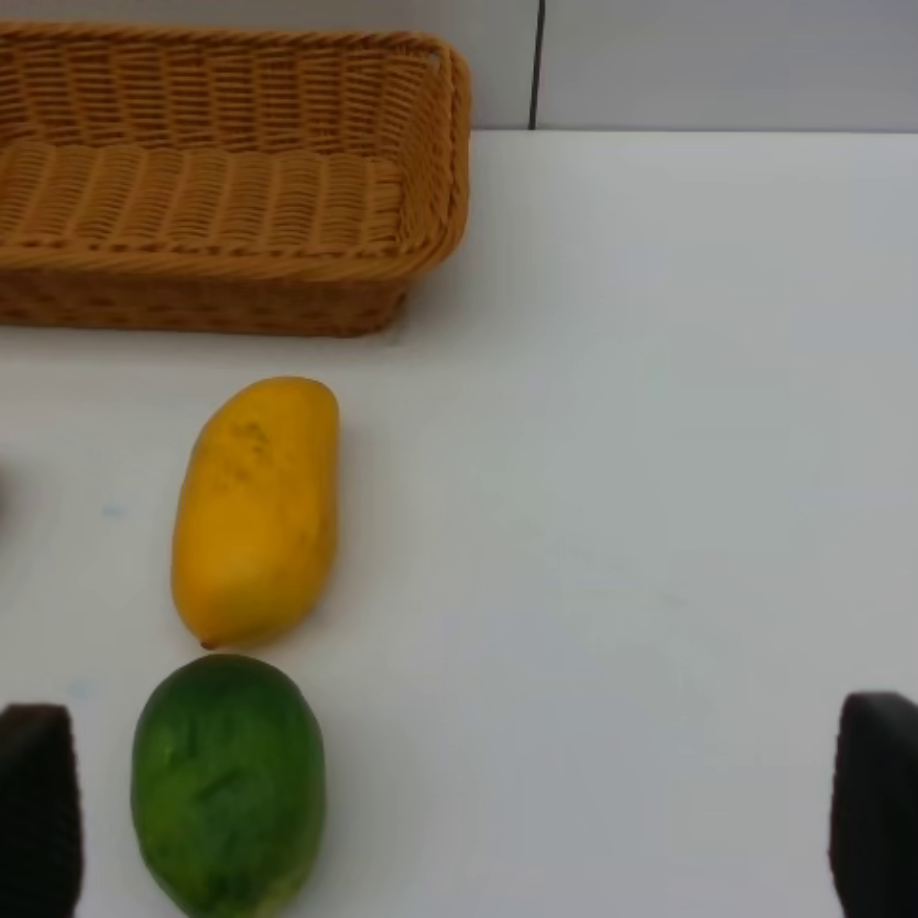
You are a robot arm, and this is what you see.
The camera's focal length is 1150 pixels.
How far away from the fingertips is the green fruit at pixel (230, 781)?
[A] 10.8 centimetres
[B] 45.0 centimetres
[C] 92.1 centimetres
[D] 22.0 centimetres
[D] 22.0 centimetres
